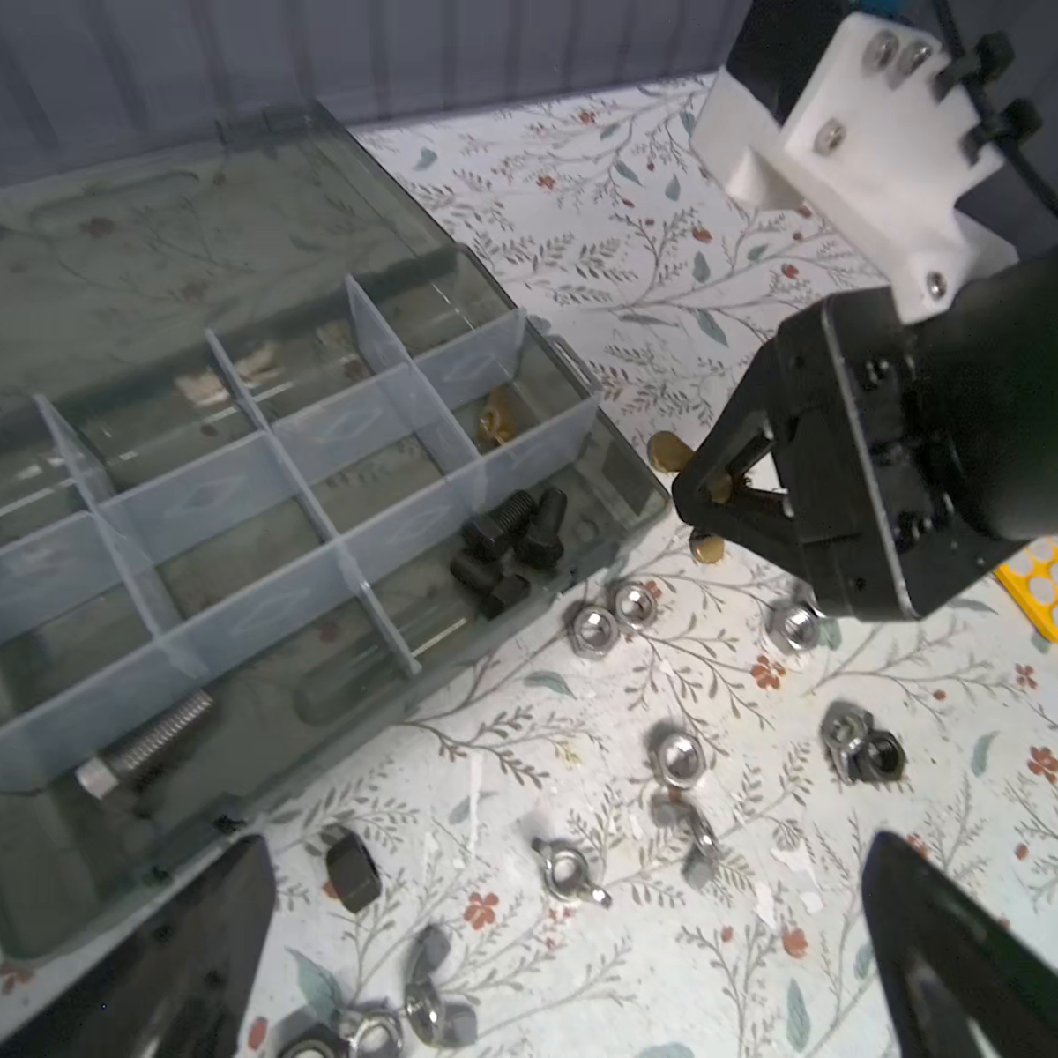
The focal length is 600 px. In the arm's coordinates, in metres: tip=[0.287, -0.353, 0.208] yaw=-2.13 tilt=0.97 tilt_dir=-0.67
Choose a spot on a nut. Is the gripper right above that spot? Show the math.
Nut: at (592, 629)
Going straight down, the gripper lands at: (491, 875)
Error right in the image ≈ 0.047 m
Error up in the image ≈ 0.107 m
Image right, in the arm's axes = (cos(yaw), sin(yaw)) = (cos(-2.13), sin(-2.13)) = (-0.531, -0.848)
Image up, in the arm's axes = (-sin(yaw), cos(yaw)) = (0.848, -0.531)
Move = error right × image right + error up × image up = 0.047 × (-0.531, -0.848) + 0.107 × (0.848, -0.531) = (0.066, -0.097) m
Target = tip + move = (0.287, -0.353) + (0.066, -0.097) = (0.353, -0.450) m
Length of the move = √(0.066² + (-0.097)²) = 0.117 m
Lined up (within 0.02 m)? 0.117 ≥ 0.02, so no
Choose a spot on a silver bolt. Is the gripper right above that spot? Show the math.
Silver bolt: at (833, 134)
Going straight down, the gripper lands at: (491, 875)
Error right in the image ≈ 0.063 m
Error up in the image ≈ 0.152 m
Image right, in the arm's axes = (cos(yaw), sin(yaw)) = (cos(-2.13), sin(-2.13)) = (-0.531, -0.848)
Image up, in the arm's axes = (-sin(yaw), cos(yaw)) = (0.848, -0.531)
Move = error right × image right + error up × image up = 0.063 × (-0.531, -0.848) + 0.152 × (0.848, -0.531) = (0.095, -0.134) m
Target = tip + move = (0.287, -0.353) + (0.095, -0.134) = (0.382, -0.487) m
Length of the move = √(0.095² + (-0.134)²) = 0.164 m
Lined up (within 0.02 m)? 0.164 ≥ 0.02, so no
